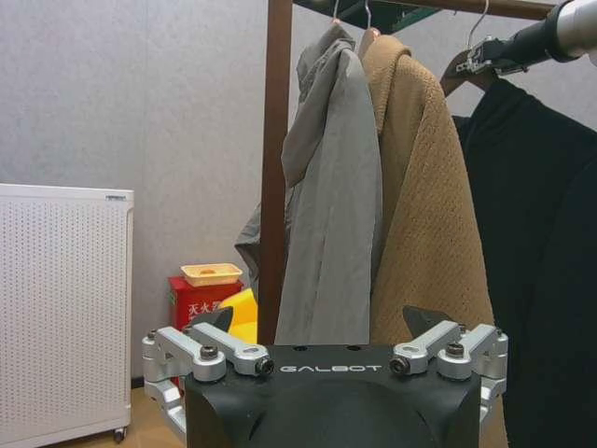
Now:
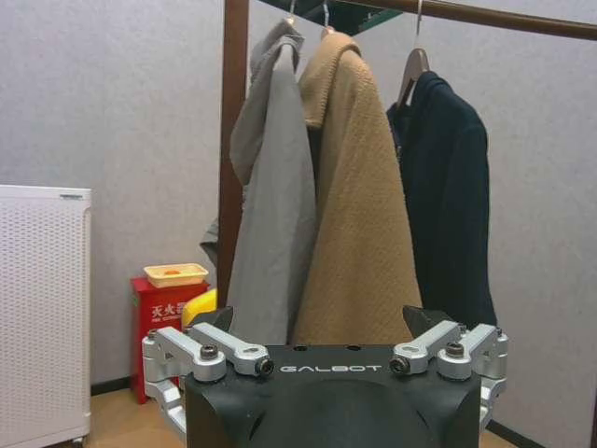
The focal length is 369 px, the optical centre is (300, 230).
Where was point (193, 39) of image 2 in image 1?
[230, 44]
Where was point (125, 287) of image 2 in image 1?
[163, 285]
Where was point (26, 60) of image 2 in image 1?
[76, 68]
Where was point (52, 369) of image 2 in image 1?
[97, 362]
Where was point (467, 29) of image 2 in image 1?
[510, 26]
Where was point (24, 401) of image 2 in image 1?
[72, 391]
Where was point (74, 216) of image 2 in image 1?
[118, 216]
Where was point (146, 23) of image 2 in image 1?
[186, 30]
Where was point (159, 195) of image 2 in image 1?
[195, 196]
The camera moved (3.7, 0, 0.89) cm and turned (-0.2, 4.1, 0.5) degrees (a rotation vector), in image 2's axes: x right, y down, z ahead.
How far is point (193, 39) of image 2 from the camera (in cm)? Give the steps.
Match in image 1: (230, 44)
Lens distortion: small
Without the rotation = (230, 44) rotated by (0.2, -4.1, -0.5) degrees = (200, 40)
Parallax in x = 200 - 193 = 7 px, too small to triangulate
Estimated depth ~ 193.7 cm
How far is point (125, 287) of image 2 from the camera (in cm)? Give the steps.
Match in image 1: (163, 285)
Lens distortion: small
Without the rotation = (163, 285) rotated by (0.2, -4.1, -0.5) degrees = (133, 287)
Parallax in x = 133 - 125 = 8 px, too small to triangulate
Estimated depth ~ 194.1 cm
